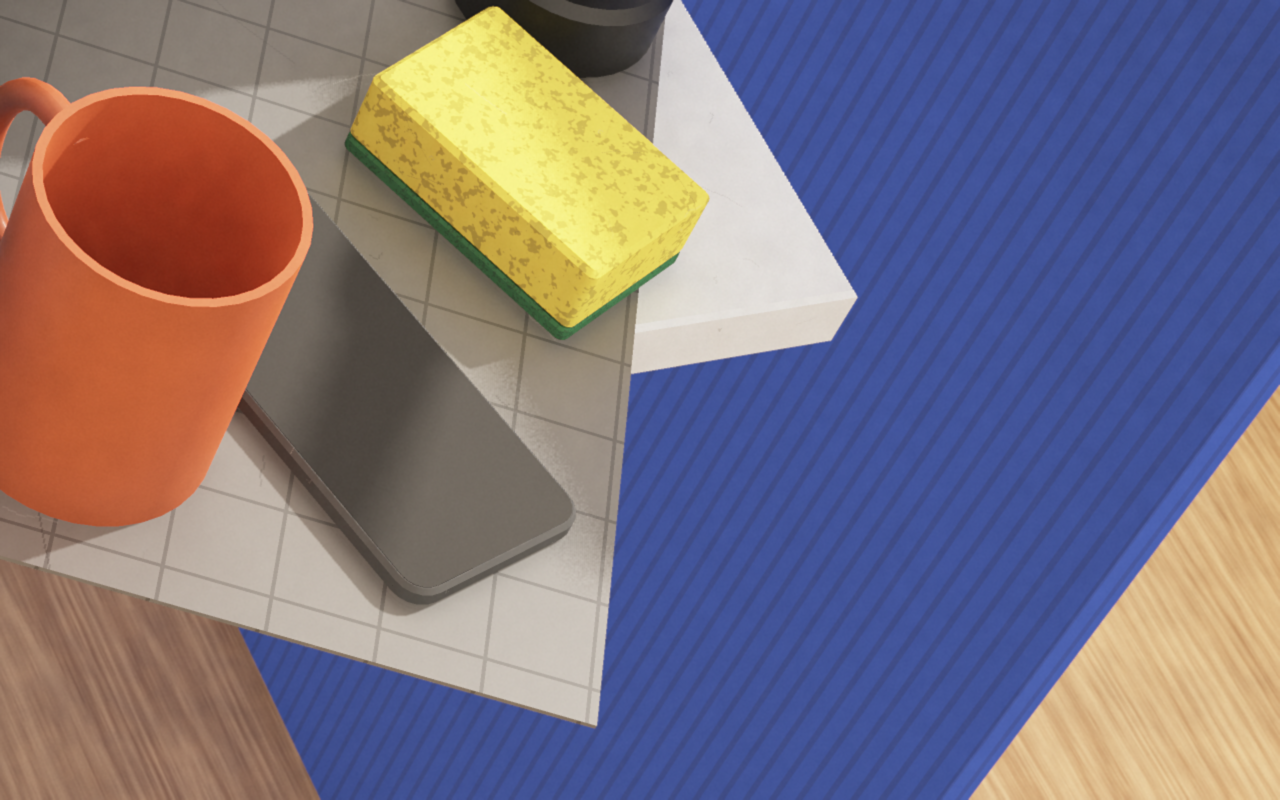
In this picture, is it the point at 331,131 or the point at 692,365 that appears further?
the point at 692,365

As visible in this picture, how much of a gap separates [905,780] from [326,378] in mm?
619

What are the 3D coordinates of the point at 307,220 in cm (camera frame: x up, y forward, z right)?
(5.3, 118.7, -9.8)

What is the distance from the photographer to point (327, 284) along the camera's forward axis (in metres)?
1.311

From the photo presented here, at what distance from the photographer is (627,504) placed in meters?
2.000

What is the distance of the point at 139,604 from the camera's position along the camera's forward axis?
7.769ft

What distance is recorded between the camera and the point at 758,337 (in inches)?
55.38

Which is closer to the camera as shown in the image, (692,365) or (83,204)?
(83,204)

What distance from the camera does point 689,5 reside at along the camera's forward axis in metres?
1.891

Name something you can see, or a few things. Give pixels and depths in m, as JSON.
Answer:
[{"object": "sponge", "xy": [526, 171], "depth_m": 1.338}]

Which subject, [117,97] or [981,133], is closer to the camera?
[117,97]

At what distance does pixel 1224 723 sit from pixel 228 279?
4.914ft

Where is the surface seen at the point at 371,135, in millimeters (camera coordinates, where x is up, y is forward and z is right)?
(89, 1353, -91)

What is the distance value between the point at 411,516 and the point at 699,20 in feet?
2.190

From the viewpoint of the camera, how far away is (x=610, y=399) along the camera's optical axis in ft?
4.383

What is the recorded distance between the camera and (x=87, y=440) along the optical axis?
1.194 metres

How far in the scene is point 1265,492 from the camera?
9.113 feet

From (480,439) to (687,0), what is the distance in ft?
2.088
